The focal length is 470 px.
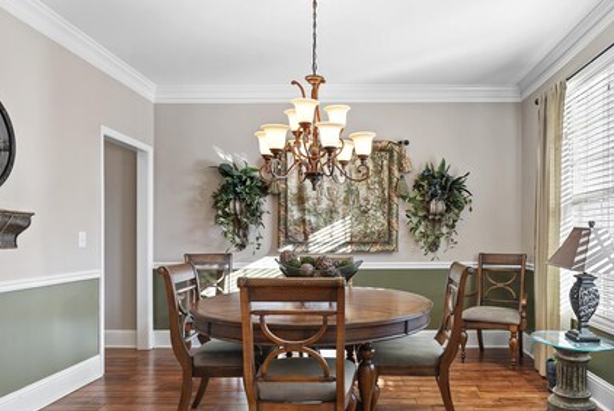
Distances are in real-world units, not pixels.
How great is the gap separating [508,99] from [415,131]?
1.00 m

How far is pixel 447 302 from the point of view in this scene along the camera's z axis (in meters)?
2.82

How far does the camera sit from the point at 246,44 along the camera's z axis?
153 inches

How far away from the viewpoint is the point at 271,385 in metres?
2.07

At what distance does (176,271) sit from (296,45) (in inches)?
81.6

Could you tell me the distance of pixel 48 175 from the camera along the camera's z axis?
11.5 feet

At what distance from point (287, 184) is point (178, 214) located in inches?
46.3

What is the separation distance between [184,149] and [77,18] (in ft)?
5.52

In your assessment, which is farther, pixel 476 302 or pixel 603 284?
pixel 476 302

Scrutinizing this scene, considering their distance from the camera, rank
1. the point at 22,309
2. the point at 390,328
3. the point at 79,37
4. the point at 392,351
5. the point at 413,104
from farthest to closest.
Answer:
the point at 413,104 > the point at 79,37 > the point at 22,309 > the point at 392,351 > the point at 390,328

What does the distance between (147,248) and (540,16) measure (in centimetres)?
405

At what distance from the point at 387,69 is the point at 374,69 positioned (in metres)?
0.12

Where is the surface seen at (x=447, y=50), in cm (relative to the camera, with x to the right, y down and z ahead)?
(115, -125, 381)

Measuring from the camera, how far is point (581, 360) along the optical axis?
2.64m

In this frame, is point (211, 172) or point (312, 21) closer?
point (312, 21)

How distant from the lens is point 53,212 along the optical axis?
11.6 feet

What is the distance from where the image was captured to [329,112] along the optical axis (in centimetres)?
291

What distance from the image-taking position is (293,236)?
480cm

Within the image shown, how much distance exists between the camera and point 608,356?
2848mm

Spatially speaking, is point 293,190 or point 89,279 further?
point 293,190

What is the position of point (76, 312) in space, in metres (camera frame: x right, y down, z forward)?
(-1.74, 0.83, 3.78)

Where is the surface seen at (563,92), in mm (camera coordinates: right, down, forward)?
(2034, -894, 3576)

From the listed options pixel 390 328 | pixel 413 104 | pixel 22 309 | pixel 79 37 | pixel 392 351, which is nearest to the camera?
pixel 390 328
